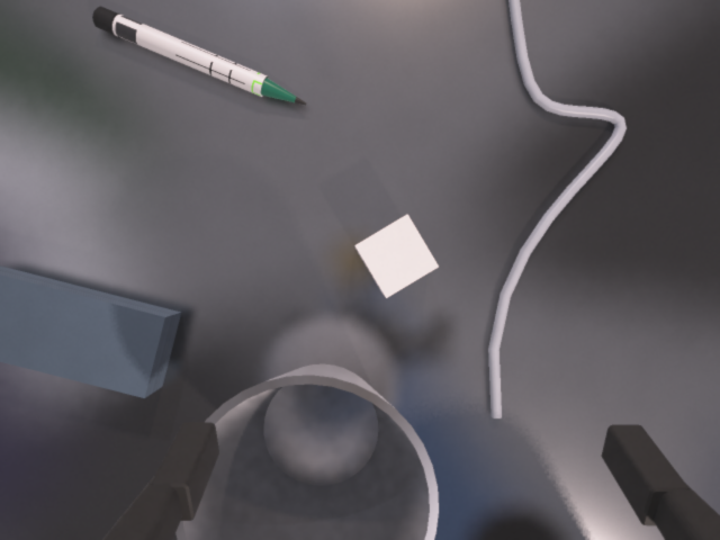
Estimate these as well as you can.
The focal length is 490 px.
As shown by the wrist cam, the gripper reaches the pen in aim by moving up.
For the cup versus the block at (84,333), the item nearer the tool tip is the cup.
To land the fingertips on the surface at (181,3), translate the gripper four inches left, five inches up and six inches forward.
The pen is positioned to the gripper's left.
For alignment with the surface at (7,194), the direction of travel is left.
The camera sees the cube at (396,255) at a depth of eight inches.
